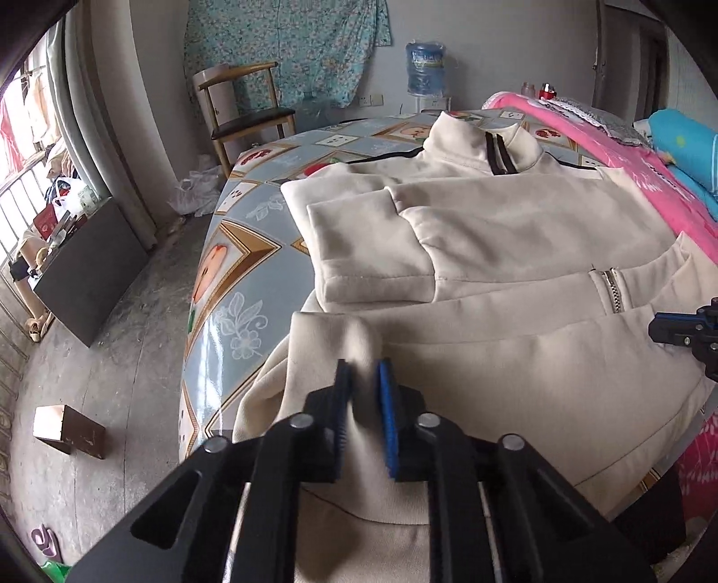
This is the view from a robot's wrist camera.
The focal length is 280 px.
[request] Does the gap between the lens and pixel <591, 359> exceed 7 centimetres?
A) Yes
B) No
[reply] A
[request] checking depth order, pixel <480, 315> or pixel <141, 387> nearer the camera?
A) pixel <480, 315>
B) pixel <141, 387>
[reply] A
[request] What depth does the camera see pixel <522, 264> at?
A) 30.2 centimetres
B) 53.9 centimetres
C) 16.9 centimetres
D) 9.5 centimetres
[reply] C
